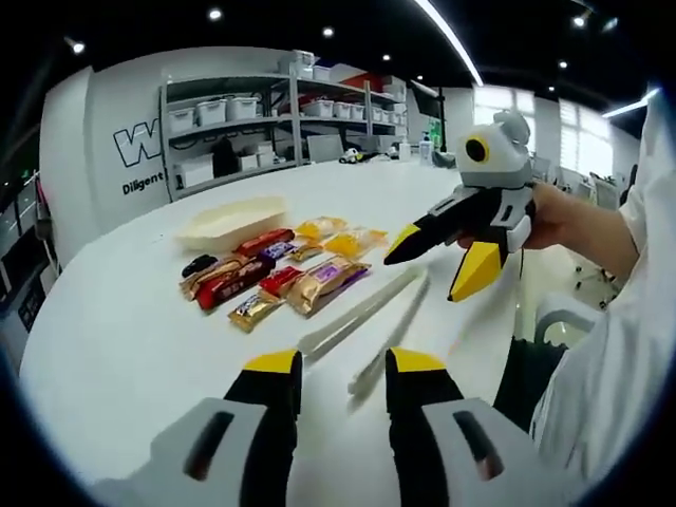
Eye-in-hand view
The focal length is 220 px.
Is the spot at (245,136) at less than 200 centimetres from the camera?

no

How far does the spot at (251,232) lie from the point of view of this shot?

28.9 centimetres

Which is farther out, the spot at (367,70) or the spot at (315,342)?

the spot at (367,70)

Say which is more distant from the camera: the spot at (470,134) or the spot at (301,81).

the spot at (301,81)

If I'm looking through this camera, how far away is the spot at (158,259)?

28.4 centimetres

How far are the spot at (245,136) and the spot at (470,134) from each other?

298.5 centimetres

